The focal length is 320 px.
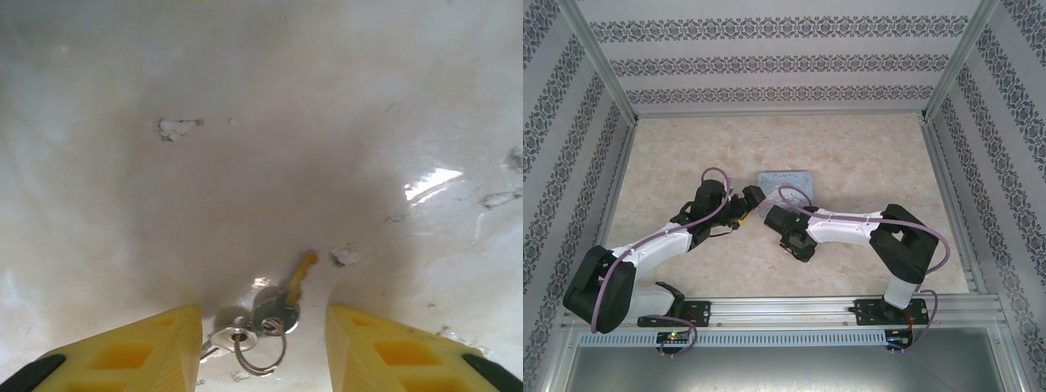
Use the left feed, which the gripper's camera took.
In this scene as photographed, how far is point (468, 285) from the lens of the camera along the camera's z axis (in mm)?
83

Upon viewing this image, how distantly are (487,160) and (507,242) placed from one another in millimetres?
22

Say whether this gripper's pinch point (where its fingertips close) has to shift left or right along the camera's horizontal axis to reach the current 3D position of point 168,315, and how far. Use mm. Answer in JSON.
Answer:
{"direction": "left", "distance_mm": 25}

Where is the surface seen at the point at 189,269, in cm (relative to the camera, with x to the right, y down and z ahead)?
(-2.1, 2.0, 9.2)

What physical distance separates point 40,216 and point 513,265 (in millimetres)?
128

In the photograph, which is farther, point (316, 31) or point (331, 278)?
point (331, 278)

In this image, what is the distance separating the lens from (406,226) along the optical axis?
80 millimetres

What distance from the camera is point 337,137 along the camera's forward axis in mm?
74

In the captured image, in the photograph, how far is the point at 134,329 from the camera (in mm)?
76

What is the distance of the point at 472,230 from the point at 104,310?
0.108m

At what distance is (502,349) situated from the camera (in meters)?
0.089

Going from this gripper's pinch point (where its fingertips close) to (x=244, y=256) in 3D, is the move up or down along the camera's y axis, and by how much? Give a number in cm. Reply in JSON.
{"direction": "up", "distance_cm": 2.0}

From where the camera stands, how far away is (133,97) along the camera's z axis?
77 mm

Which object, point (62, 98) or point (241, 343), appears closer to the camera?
point (62, 98)

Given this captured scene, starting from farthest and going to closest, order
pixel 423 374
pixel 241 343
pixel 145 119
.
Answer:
pixel 241 343, pixel 145 119, pixel 423 374

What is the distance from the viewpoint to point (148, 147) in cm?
8.1

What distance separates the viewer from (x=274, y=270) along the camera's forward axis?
0.089m

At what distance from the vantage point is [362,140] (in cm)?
7.4

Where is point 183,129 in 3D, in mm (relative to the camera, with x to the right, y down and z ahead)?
(-19, -17, 78)

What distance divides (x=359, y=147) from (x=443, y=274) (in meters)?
0.041

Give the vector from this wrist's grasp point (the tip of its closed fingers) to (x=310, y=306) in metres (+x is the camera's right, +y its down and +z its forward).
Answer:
(0.013, -0.005, -0.002)

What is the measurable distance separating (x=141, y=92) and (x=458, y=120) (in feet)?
0.237

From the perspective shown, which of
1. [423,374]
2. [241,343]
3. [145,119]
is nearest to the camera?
[423,374]

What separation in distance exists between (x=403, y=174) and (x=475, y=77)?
24mm

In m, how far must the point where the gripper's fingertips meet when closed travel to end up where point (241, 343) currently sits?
0.013

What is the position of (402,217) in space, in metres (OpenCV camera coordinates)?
(0.035, 0.004, 0.079)
